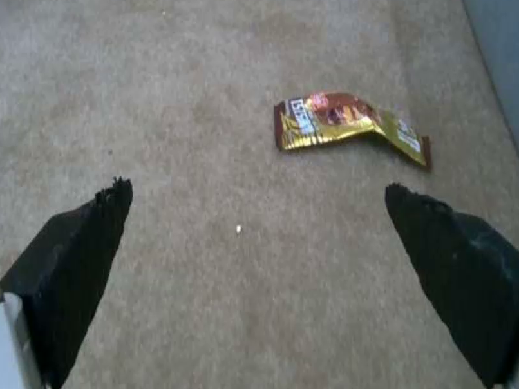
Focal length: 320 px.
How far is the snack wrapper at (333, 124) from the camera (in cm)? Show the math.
Real size ≈ 20.7 cm
Edges: (274, 116), (427, 137)
Size in the image = √((427 − 274)² + (137 − 116)²) = 154 px
Distance from the camera = focal length × real size ÷ size in the image = 320 × 20.7 ÷ 154 = 43.0 cm
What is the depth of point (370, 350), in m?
0.303
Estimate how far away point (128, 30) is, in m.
0.587
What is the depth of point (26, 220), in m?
0.393
